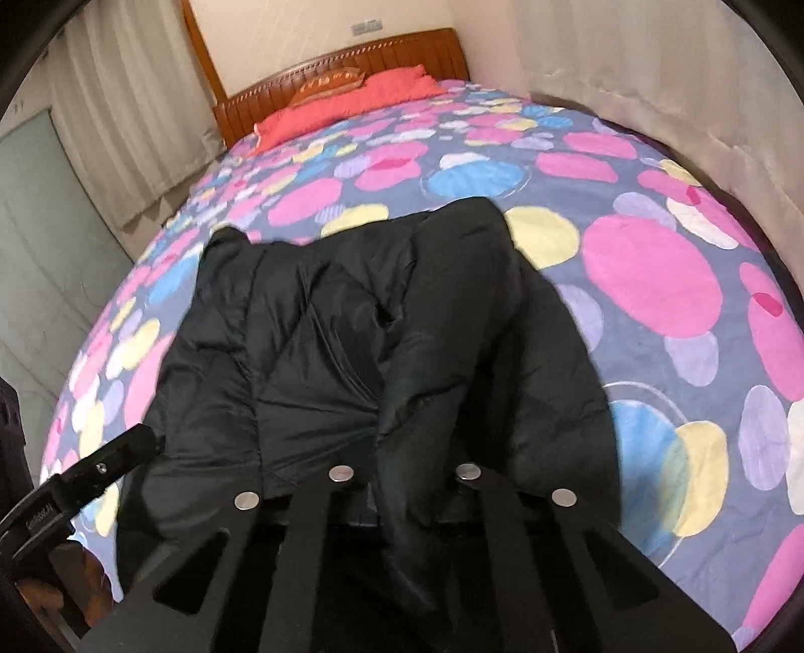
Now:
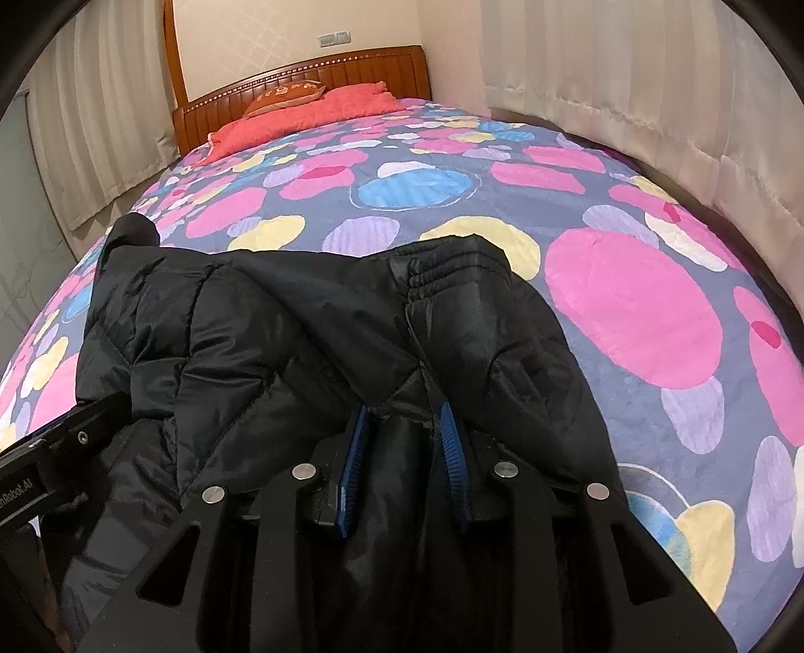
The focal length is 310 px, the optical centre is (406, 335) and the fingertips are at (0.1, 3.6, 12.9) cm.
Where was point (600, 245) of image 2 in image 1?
[625, 229]
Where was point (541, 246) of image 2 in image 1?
[579, 230]
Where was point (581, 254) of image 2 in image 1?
[610, 237]
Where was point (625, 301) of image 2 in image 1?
[642, 273]
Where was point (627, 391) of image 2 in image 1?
[638, 335]
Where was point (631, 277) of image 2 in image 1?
[648, 255]
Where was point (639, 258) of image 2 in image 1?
[657, 240]
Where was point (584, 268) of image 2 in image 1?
[611, 248]
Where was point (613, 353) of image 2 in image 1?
[629, 309]
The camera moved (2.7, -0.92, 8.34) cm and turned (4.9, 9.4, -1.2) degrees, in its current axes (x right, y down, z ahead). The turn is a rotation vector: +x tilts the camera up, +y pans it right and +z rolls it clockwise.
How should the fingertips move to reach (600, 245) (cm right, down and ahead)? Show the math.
Match in image 1: (625, 229)
Lens distortion: too large to triangulate
Estimated depth: about 22.6 cm
Right of the camera: about 17.2 cm
Down from the camera: about -8.0 cm
From the fingertips = (right, down, depth) - fingertips = (17.2, -8.0, 22.6) - (0.1, 3.6, 12.9) = (17.1, -11.6, 9.7) cm
Between the fingers? no
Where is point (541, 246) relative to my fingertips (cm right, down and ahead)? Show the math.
Match in image 1: (579, 230)
Lens distortion: too large to triangulate
Estimated depth: about 23.1 cm
Right of the camera: about 11.2 cm
Down from the camera: about -7.4 cm
From the fingertips = (right, down, depth) - fingertips = (11.2, -7.4, 23.1) - (0.1, 3.6, 12.9) = (11.1, -11.0, 10.2) cm
Between the fingers? no
